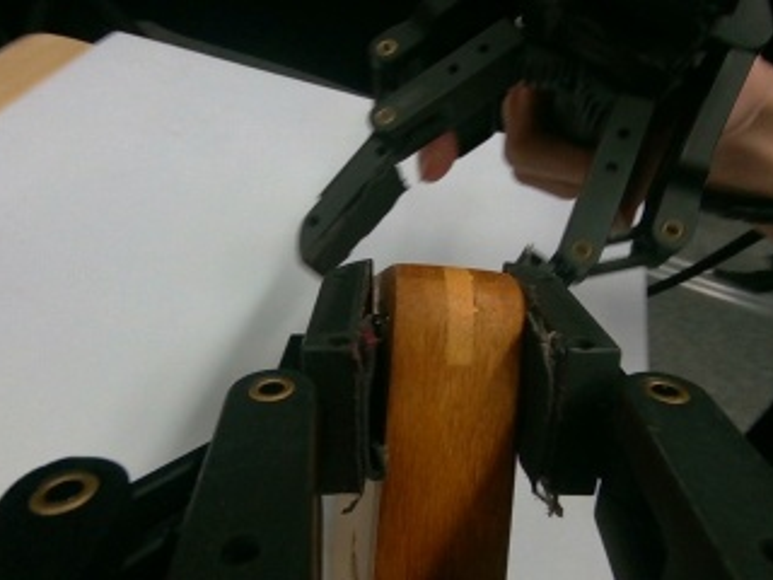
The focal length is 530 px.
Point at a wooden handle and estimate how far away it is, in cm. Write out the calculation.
Position in the image: (448, 399)
Endpoints: (385, 421), (513, 423)
Apparent size = sqrt((513 - 385)**2 + (423 - 421)**2) = 128 px
Real size ~ 2.1 cm
Depth = focal length * real size / apparent size = 530 * 2.1 / 128 = 8.7 cm
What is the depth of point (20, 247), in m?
0.33
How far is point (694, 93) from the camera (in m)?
0.14
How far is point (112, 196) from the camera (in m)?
0.36
